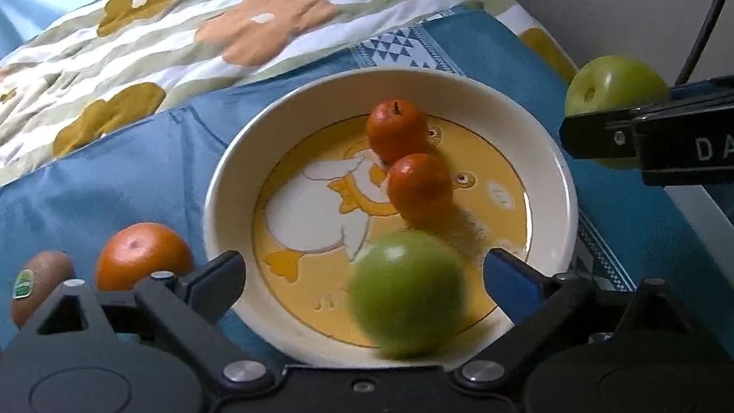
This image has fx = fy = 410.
Not the length, the width: how wide is the green apple seen at [405, 288]? No need to be exact.
=> ~5 cm
camera to the green apple seen at [405, 288] distance pls
No need to be exact.
=> ~16 cm
Which one is farther, camera-wise: the kiwi or the flowered striped quilt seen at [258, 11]?
=> the flowered striped quilt
What's the straight distance from the flowered striped quilt seen at [258, 11] over to the green apple seen at [405, 288]? No need to be exact.
=> ~81 cm
